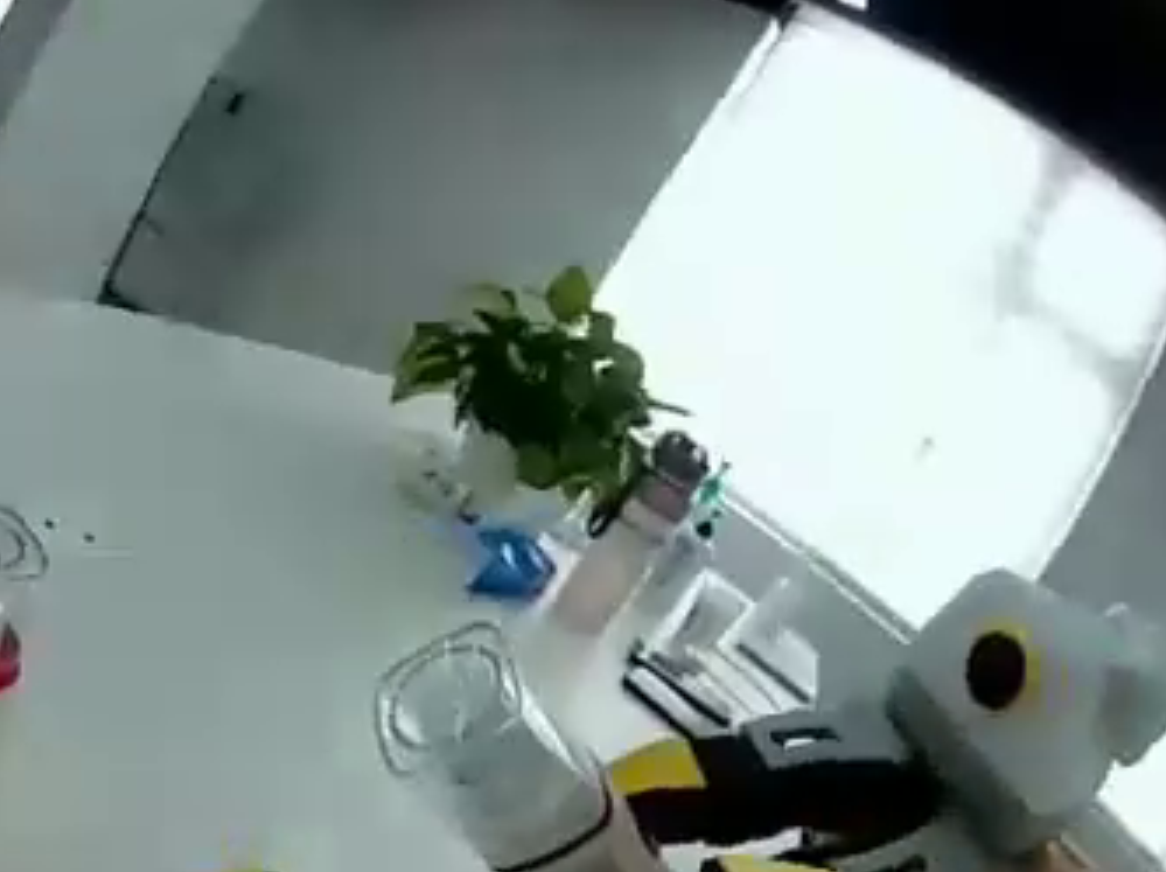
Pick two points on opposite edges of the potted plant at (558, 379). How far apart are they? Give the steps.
Actual size ≈ 26.1 cm
Opposite edges: (462, 445), (618, 339)
Apparent size = √((618 − 462)² + (445 − 339)²) = 189 px
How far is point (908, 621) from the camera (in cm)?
201.3
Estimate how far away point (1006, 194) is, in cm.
176.6
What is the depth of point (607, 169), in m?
2.286
